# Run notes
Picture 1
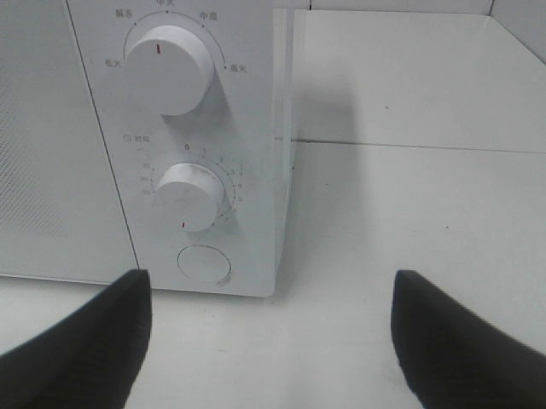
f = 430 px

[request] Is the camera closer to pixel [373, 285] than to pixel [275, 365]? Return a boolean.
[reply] False
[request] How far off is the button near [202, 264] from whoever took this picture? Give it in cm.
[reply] 28.3
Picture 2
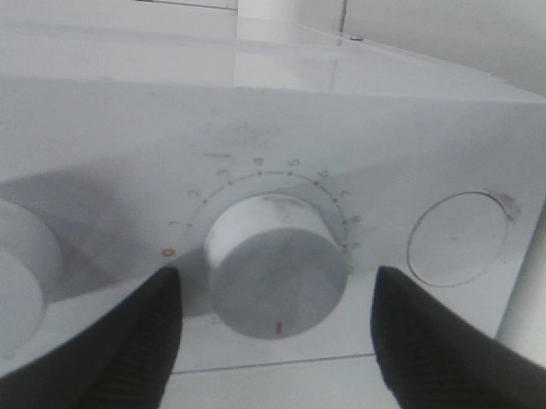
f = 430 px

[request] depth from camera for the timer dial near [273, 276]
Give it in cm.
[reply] 10.9
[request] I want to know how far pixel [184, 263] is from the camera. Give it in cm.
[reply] 12.2
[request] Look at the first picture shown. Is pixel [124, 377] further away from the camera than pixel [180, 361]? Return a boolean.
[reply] False
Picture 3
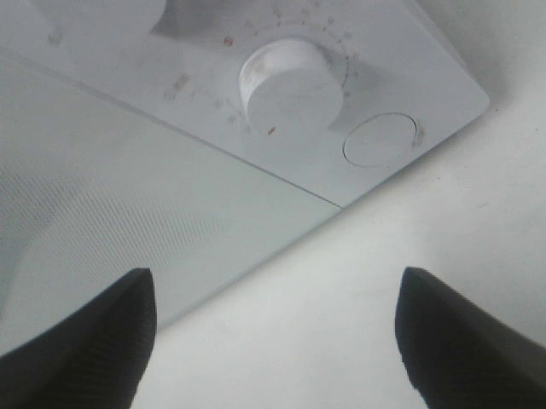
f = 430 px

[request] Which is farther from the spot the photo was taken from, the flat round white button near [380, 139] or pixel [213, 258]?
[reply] pixel [213, 258]
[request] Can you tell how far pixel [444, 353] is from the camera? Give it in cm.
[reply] 9.3
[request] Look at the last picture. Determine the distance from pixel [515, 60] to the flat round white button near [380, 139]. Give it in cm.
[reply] 8.0
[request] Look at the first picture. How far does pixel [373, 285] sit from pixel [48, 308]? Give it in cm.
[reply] 23.7
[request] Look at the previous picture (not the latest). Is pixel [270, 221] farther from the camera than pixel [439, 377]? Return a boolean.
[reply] True
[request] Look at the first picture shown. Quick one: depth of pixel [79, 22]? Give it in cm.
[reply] 19.8
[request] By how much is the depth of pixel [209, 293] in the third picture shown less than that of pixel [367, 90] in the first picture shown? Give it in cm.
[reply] 32.3
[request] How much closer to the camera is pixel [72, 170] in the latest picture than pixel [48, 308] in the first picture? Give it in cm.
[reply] 12.0
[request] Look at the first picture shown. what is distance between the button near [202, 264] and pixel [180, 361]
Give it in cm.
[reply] 6.2
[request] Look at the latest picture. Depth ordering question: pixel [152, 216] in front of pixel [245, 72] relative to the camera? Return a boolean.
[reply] False
